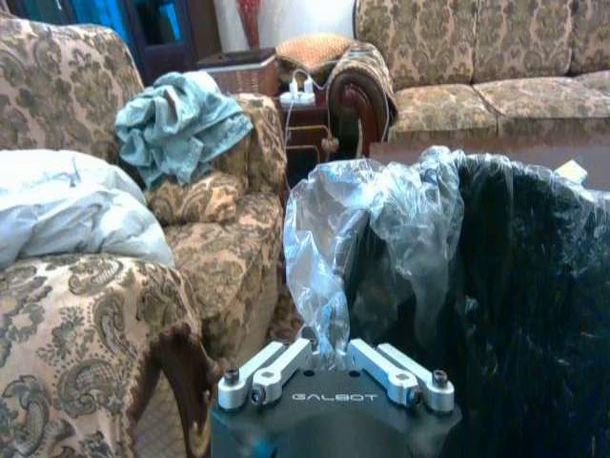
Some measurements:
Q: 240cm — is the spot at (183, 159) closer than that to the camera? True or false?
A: True.
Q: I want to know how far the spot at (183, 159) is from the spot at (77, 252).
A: 50.8cm.
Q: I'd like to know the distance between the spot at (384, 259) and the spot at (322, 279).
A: 4.2cm.
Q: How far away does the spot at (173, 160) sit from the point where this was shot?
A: 112.1cm.
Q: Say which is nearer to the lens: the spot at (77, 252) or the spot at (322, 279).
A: The spot at (322, 279).
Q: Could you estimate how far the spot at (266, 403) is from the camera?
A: 11.8cm.
